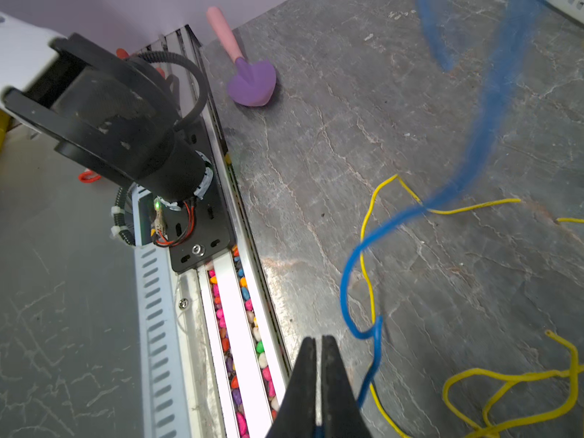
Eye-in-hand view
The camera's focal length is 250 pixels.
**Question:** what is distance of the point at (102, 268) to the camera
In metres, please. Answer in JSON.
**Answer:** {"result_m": 0.311}

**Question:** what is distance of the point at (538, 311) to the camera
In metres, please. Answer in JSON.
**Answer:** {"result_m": 0.168}

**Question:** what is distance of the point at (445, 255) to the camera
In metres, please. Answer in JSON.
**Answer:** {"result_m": 0.201}

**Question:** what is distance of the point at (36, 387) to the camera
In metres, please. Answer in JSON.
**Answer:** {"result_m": 0.280}

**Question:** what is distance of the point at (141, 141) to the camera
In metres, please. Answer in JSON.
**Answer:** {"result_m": 0.193}

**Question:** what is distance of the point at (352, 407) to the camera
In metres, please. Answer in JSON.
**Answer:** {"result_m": 0.058}

